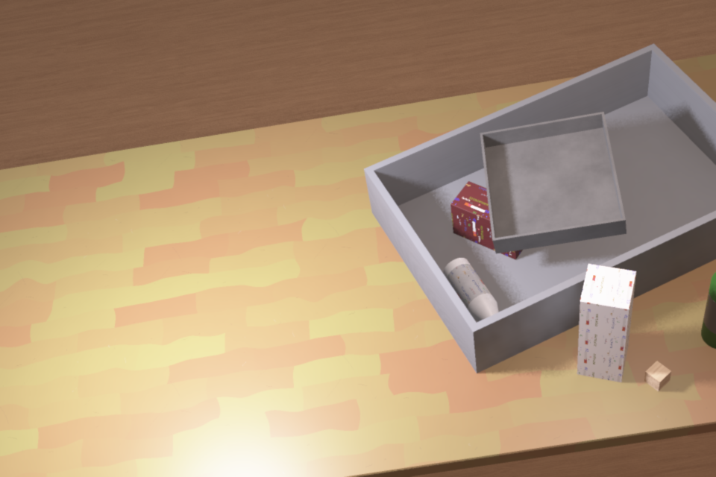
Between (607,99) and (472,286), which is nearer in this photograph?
(472,286)

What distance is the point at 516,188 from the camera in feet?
6.234

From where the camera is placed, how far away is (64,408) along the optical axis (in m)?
1.851

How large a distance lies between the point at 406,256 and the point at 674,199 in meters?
0.492

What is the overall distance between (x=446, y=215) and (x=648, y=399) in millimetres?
503

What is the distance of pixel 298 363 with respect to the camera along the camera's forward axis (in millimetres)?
1847

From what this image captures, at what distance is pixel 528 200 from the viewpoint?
1.881 metres

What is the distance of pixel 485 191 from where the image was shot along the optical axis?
1.921 m

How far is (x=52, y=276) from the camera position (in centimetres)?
204.0

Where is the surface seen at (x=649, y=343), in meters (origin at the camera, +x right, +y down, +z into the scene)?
(0.471, 0.171, 1.783)

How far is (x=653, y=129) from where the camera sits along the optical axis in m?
2.072

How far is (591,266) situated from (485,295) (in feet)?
0.758

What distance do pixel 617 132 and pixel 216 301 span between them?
0.814m

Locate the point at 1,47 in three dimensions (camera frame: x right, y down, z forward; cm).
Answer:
(-121.6, -65.2, 375.5)

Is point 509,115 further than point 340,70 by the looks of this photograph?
No

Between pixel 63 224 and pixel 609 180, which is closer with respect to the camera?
pixel 609 180

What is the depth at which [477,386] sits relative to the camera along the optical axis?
69.85 inches

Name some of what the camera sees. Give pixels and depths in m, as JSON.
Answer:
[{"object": "box", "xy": [605, 322], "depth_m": 1.632}, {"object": "bottle", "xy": [470, 289], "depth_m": 1.835}]
